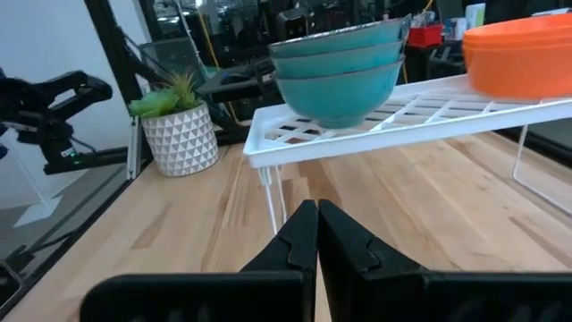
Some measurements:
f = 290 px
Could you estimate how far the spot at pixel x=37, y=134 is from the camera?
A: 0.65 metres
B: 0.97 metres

A: 0.65 metres

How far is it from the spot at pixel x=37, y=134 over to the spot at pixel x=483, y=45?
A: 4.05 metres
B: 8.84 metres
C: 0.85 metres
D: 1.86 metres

C: 0.85 metres

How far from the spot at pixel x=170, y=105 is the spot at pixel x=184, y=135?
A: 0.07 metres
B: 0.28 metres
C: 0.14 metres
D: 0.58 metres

A: 0.07 metres

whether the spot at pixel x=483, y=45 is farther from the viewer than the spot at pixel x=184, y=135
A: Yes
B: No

B: No

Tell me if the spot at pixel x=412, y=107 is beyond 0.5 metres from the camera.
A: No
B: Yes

A: No

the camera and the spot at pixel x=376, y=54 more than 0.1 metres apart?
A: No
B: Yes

B: Yes

